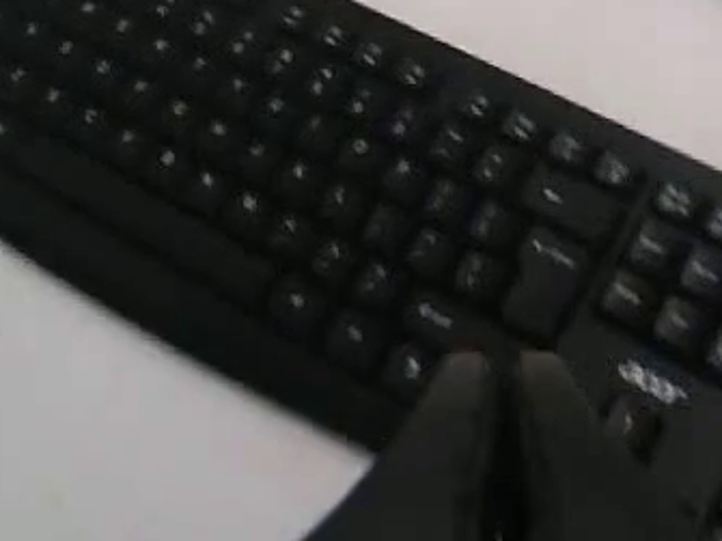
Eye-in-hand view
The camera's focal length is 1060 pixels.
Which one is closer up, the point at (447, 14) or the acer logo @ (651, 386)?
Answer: the acer logo @ (651, 386)
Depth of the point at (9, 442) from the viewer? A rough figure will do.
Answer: 396 mm
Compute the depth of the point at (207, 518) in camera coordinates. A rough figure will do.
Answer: 371 mm
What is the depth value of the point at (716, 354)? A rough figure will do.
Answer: 335 mm
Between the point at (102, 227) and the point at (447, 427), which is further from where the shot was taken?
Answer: the point at (102, 227)
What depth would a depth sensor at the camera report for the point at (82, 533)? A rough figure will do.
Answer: 377 mm
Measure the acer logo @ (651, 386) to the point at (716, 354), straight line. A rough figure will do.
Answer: 23 mm
